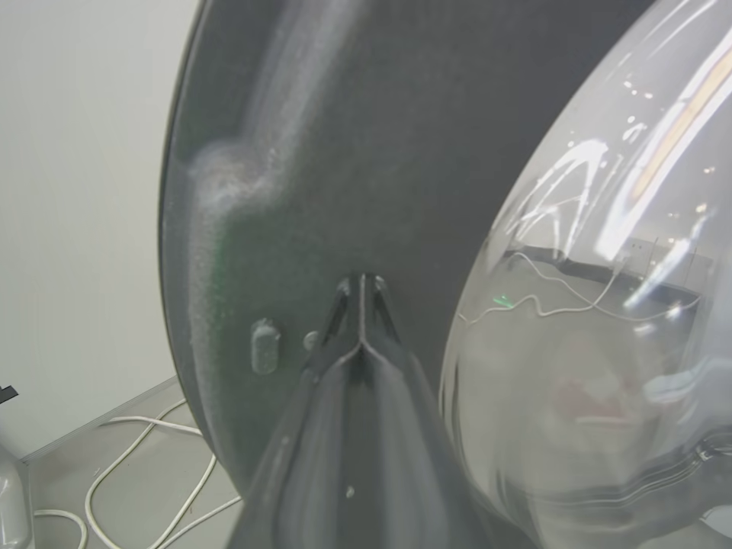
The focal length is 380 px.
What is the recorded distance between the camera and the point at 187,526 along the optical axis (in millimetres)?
610

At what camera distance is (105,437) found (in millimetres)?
784

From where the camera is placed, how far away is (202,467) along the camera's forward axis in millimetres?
703

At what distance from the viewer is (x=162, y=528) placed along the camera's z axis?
0.612 metres

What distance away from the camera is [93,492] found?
681 millimetres

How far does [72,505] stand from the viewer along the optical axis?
0.659 m

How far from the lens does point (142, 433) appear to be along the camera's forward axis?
78.8 centimetres
